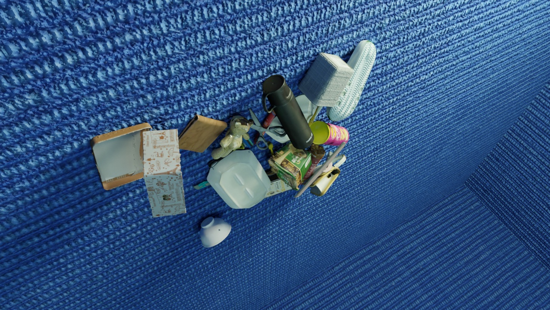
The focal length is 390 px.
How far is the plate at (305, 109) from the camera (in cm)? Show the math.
Edges: (272, 138), (310, 101)
Actual span across the line of sight ~ 15.8 cm
Span in the image = sqrt((310 - 272)**2 + (138 - 101)**2) = 53 px
Distance from the camera = focal length * actual span / span in the image = 390 * 15.8 / 53 = 116.3 cm
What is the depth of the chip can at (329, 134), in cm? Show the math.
Edges: (311, 131), (349, 133)
Actual span across the line of sight ~ 12.1 cm
Span in the image = sqrt((349 - 311)**2 + (133 - 131)**2) = 38 px
Distance from the camera = focal length * actual span / span in the image = 390 * 12.1 / 38 = 124.2 cm
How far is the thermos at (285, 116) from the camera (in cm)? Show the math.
Edges: (265, 79), (305, 148)
Actual span across the line of sight ~ 21.2 cm
Span in the image = sqrt((305 - 265)**2 + (148 - 79)**2) = 80 px
Distance from the camera = focal length * actual span / span in the image = 390 * 21.2 / 80 = 103.3 cm
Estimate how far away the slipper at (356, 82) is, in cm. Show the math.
Edges: (370, 41), (334, 121)
Actual span across the line of sight ~ 24.9 cm
Span in the image = sqrt((370 - 334)**2 + (121 - 41)**2) = 88 px
Distance from the camera = focal length * actual span / span in the image = 390 * 24.9 / 88 = 110.4 cm
